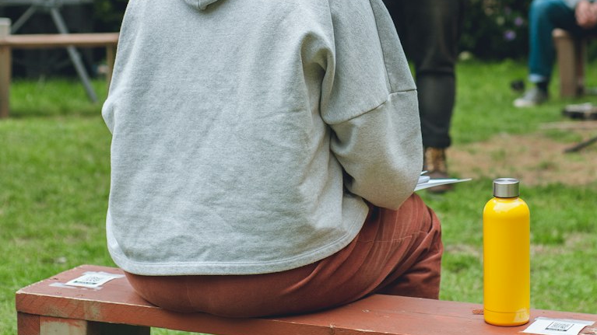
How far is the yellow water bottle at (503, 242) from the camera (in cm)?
235.4
